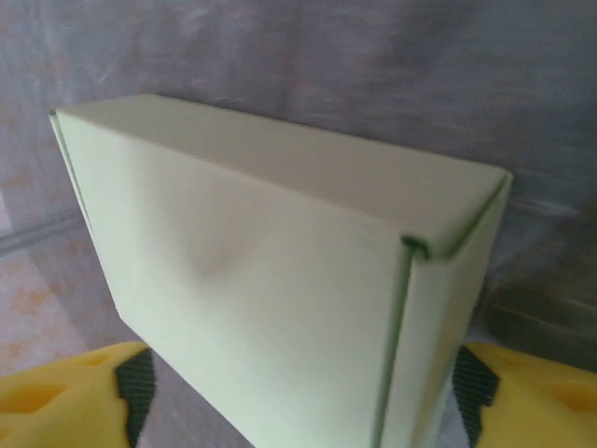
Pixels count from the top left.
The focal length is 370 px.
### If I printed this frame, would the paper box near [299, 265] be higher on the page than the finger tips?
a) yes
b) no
a

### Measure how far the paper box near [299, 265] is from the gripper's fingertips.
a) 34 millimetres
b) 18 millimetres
a

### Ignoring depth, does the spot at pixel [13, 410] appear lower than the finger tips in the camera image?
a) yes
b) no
a

